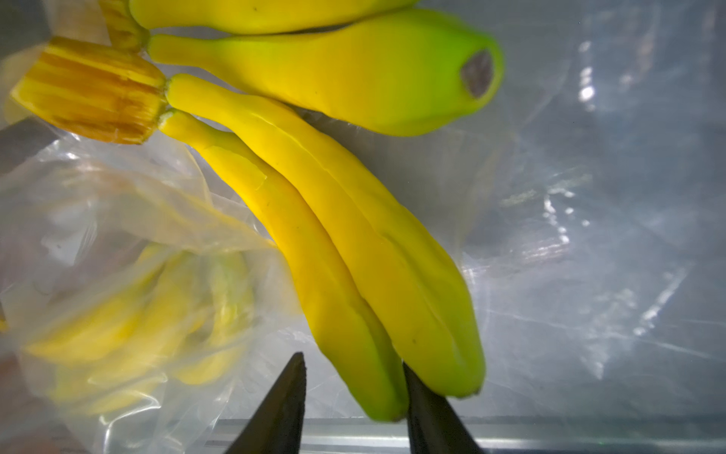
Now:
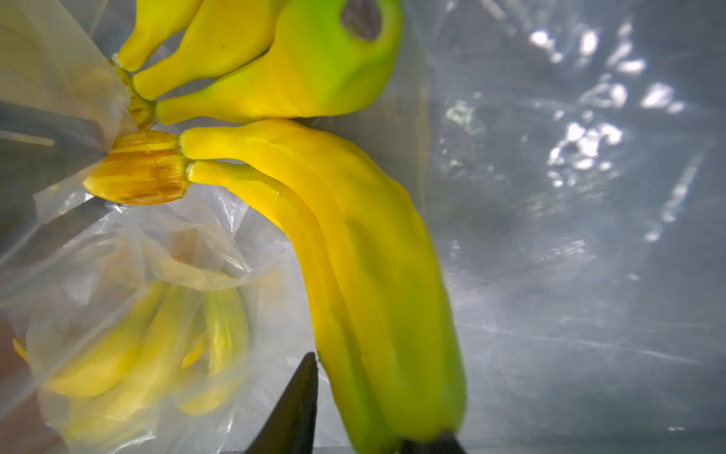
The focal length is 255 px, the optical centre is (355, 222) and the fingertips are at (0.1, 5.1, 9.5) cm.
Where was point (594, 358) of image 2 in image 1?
[613, 348]
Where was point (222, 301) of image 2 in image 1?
[227, 270]
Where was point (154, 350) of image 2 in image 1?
[160, 319]
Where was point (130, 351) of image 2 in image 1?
[131, 320]
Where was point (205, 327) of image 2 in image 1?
[209, 297]
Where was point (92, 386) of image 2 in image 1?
[87, 352]
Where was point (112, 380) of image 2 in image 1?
[110, 347]
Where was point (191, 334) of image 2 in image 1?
[197, 304]
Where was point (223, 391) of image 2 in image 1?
[224, 362]
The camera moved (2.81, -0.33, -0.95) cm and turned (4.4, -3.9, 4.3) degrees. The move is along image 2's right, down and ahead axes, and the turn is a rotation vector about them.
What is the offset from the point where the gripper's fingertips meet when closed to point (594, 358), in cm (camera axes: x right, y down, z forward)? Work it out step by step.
Same point in image 1: (613, 348)
Lens distortion: small
Without the rotation = (613, 348) rotated by (-4.4, 3.9, -4.3) degrees = (674, 362)
Parallax in x = 674 - 594 = 80 px
Pixels from centre = 674 - 355 = 319 px
Depth = (focal length × move right - pixels from centre × move ahead) / parallax = (255 × 2.81 - 319 × (-0.95)) / 80 = (716.55 - (-303.05)) / 80 = 1019.6 / 80 = 12.7 cm
Right of the camera ≈ 11.9 cm
Down from the camera ≈ 6.3 cm
Offset = (right, down, depth) - fingertips = (11.9, 6.3, 12.7) - (0.1, 5.1, 9.5) = (11.8, 1.2, 3.2) cm
Between the fingers? no
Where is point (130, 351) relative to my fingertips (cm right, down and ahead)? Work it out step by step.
Same point in image 1: (131, 320)
Lens distortion: small
Without the rotation = (131, 320) rotated by (-4.4, 3.9, -4.3) degrees = (161, 353)
Parallax in x = 161 - 130 = 31 px
Pixels from centre = 161 - 355 = -194 px
Depth = (focal length × move right - pixels from centre × move ahead) / parallax = (255 × 2.81 - (-194) × (-0.95)) / 31 = (716.55 - 184.3) / 31 = 532.25 / 31 = 17.2 cm
Right of the camera ≈ -15.2 cm
Down from the camera ≈ 8.2 cm
Offset = (right, down, depth) - fingertips = (-15.2, 8.2, 17.2) - (0.1, 5.1, 9.5) = (-15.3, 3.1, 7.7) cm
Between the fingers? no
